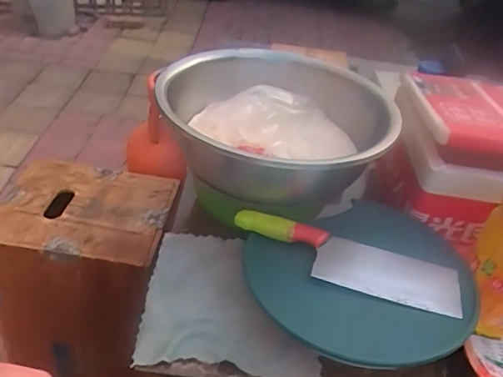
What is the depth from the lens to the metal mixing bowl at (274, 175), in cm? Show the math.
Edge pixels: (155, 98), (399, 132)
Physical size parallel to the image plane ~ 39.3 cm
Size in the image = sqrt((399 - 155)**2 + (132 - 98)**2) = 246 px
Focal length ~ 490 px
Distance from the camera = focal length * physical size / size in the image = 490 * 39.3 / 246 = 78.3 cm
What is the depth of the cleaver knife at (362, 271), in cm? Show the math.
Edge pixels: (236, 225), (461, 294)
Physical size parallel to the image plane ~ 30.7 cm
Size in the image = sqrt((461 - 236)**2 + (294 - 225)**2) = 235 px
Distance from the camera = focal length * physical size / size in the image = 490 * 30.7 / 235 = 64.0 cm
